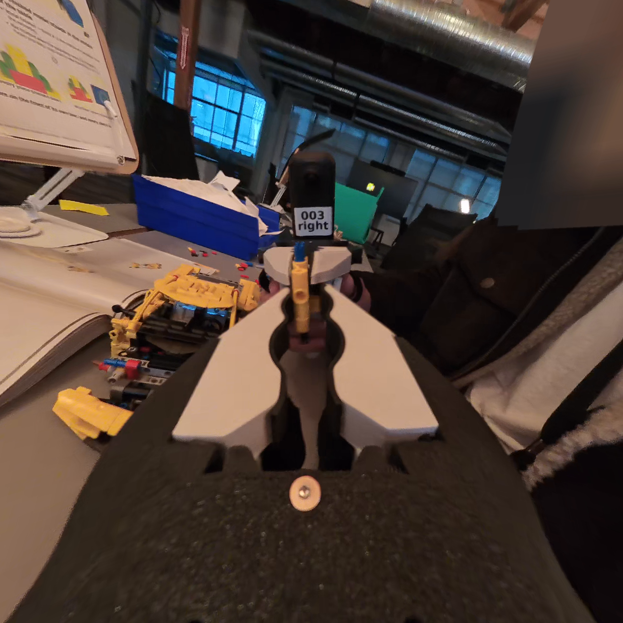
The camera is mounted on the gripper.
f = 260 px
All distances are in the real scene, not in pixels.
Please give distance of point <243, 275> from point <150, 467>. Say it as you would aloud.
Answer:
four hundred eighty-two millimetres
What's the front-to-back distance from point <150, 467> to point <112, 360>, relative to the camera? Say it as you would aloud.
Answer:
one hundred thirty-nine millimetres
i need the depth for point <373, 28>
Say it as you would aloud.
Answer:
two thousand eight hundred eleven millimetres
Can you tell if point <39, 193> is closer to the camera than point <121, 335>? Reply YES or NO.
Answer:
NO
